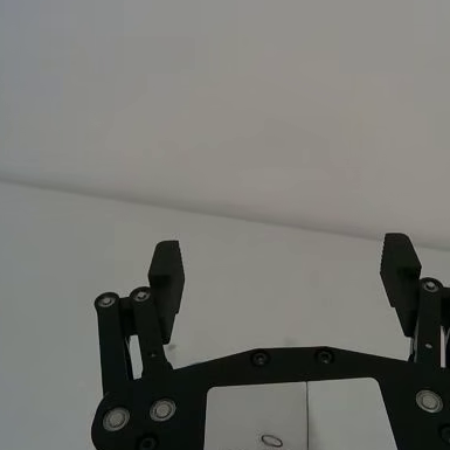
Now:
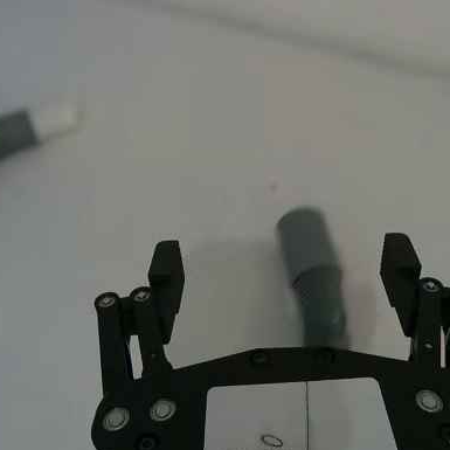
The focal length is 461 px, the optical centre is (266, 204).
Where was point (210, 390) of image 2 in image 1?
on the gripper
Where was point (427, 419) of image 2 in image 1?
on the gripper
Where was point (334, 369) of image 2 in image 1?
on the gripper
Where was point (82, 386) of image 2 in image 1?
out of view
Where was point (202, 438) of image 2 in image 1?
on the gripper
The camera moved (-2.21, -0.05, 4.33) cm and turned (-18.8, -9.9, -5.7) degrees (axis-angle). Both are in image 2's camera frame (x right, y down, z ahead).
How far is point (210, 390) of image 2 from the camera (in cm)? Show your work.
Same point in image 1: it moves with the camera, so can't triangulate
Depth by eye ~ 11.0 cm
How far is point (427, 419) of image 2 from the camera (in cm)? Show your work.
Same point in image 1: it moves with the camera, so can't triangulate
Depth by eye ~ 10.2 cm
